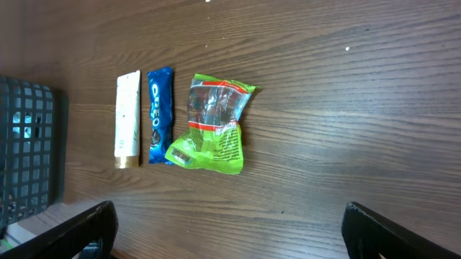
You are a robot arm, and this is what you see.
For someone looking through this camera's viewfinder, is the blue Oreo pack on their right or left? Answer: Left
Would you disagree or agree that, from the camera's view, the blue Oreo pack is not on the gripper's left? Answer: Disagree
